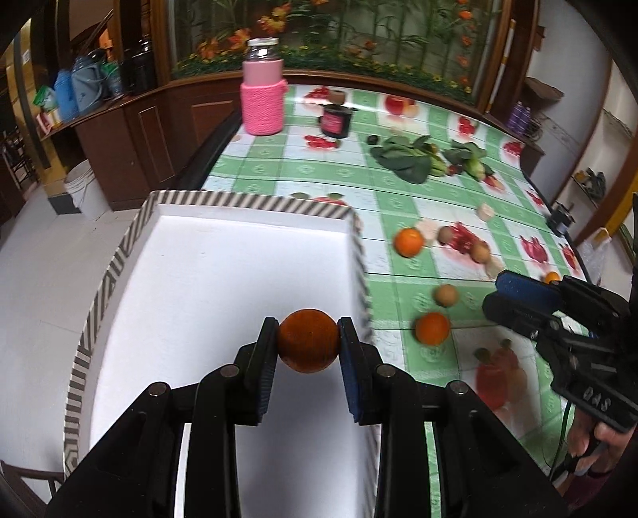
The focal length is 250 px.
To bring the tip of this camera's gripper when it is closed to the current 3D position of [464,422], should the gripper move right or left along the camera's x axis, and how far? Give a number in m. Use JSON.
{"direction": "right", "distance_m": 0.045}

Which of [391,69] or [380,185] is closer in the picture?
[380,185]

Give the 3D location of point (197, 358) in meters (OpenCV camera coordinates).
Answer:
(-0.087, 0.078, 0.172)

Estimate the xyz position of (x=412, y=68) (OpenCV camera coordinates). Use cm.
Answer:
(57.7, -105.9, 94.4)

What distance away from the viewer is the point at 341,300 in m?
0.221

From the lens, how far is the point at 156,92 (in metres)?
0.872

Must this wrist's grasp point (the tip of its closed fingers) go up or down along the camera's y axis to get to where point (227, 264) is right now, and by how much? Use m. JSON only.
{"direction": "up", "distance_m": 0.032}

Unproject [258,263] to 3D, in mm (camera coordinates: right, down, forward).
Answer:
(-47, 3, 234)

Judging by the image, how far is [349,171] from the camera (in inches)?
13.95

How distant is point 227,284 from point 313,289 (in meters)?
0.079

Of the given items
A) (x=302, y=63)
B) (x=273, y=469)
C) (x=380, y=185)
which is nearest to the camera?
(x=273, y=469)

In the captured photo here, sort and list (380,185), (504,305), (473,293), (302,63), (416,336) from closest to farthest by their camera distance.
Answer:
1. (504,305)
2. (416,336)
3. (473,293)
4. (380,185)
5. (302,63)

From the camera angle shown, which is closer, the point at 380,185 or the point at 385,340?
the point at 385,340

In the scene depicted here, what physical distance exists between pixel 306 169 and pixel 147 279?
262 millimetres

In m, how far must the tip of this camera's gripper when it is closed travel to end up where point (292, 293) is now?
0.090

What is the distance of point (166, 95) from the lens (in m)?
0.924

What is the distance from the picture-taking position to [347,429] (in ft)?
0.502

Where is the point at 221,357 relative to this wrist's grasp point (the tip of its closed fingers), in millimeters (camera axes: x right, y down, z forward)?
(-68, 42, 46)

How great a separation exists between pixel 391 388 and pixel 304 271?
0.172 meters

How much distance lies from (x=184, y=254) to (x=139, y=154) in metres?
1.303

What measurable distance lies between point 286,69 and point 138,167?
0.967 meters

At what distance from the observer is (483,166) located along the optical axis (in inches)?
15.97

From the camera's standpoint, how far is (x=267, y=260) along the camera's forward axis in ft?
0.778

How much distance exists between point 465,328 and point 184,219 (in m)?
0.329

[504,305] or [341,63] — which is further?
[341,63]

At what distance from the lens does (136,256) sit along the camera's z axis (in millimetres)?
209

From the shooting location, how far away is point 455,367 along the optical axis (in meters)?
0.186
